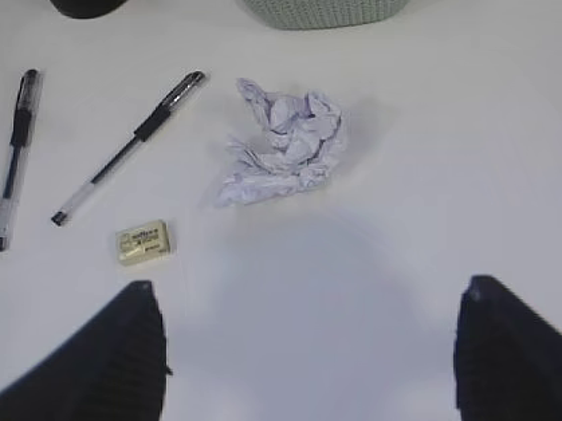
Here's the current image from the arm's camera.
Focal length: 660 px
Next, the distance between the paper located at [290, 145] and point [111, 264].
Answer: 0.145 m
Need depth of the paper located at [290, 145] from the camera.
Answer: 0.430 m
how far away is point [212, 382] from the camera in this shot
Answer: 0.409 m
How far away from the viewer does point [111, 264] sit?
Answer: 0.454 m
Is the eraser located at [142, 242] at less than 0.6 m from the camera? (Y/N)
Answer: Y
